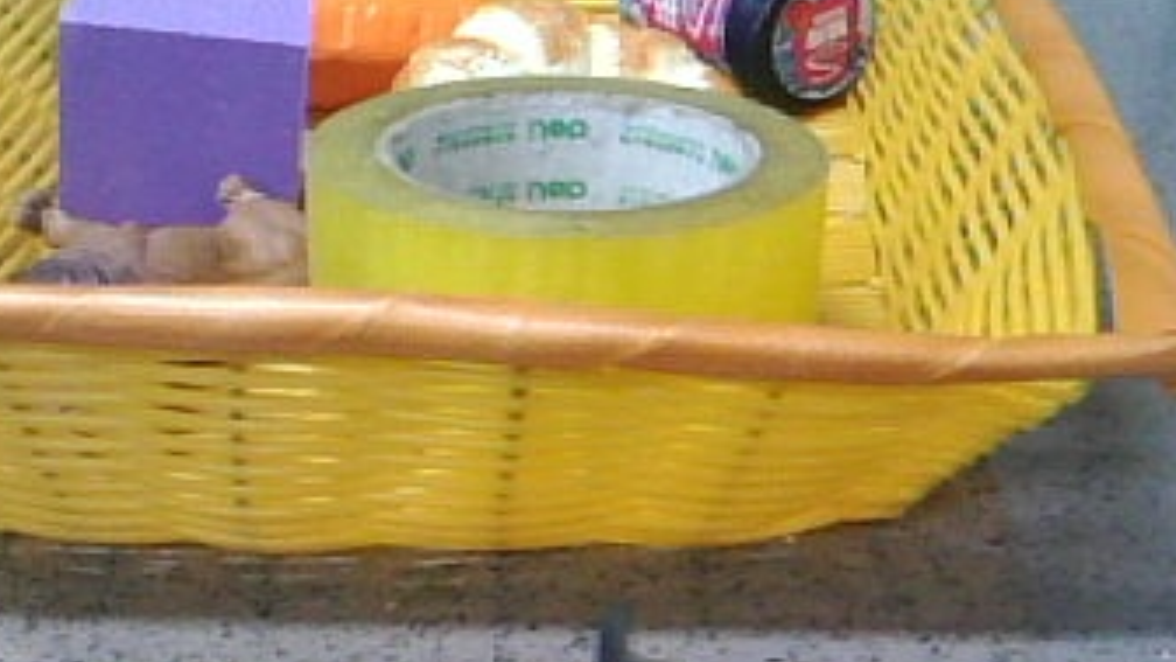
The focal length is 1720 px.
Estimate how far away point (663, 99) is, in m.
0.40
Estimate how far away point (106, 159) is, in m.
0.43
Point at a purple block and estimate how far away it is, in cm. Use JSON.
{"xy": [180, 61], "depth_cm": 42.0}
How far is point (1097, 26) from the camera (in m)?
0.69
